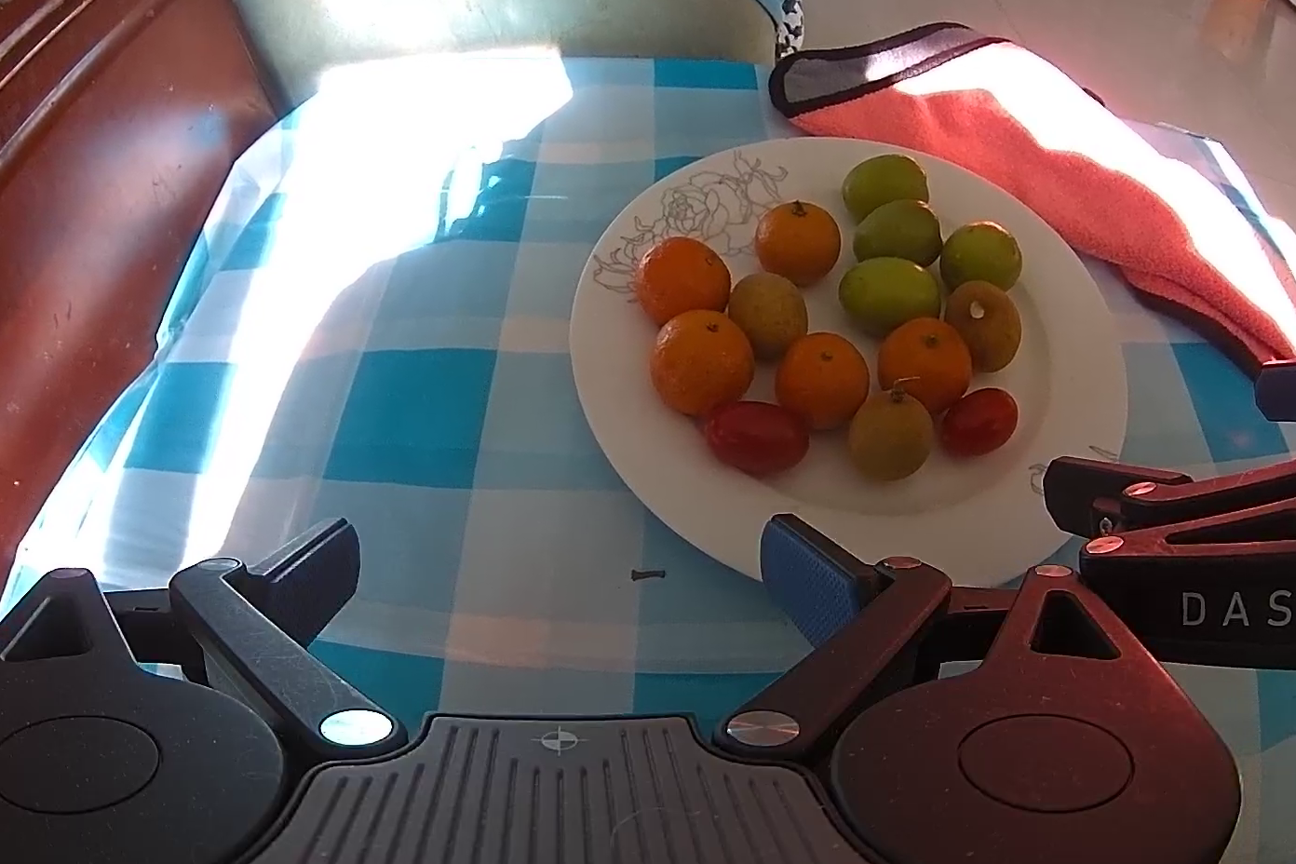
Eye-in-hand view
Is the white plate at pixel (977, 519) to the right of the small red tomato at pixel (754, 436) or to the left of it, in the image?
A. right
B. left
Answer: A
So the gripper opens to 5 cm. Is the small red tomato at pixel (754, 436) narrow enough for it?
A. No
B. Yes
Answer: B
